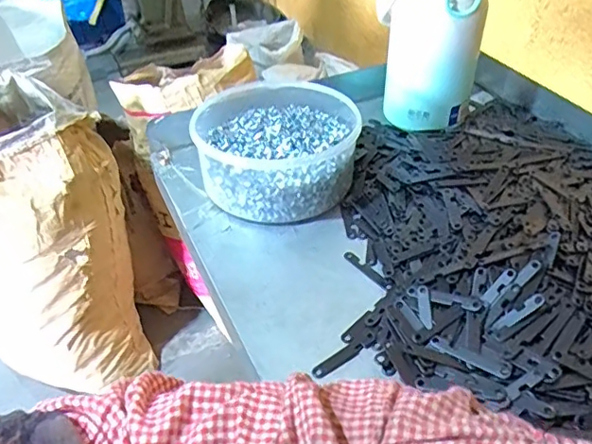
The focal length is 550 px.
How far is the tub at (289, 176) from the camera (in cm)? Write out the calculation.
Endpoints: (188, 129), (362, 129)
True span ≈ 16.5 cm
Apparent span = 362 - 188 = 174 px
Depth = focal length × true span / apparent span = 550 × 16.5 / 174 = 52.2 cm
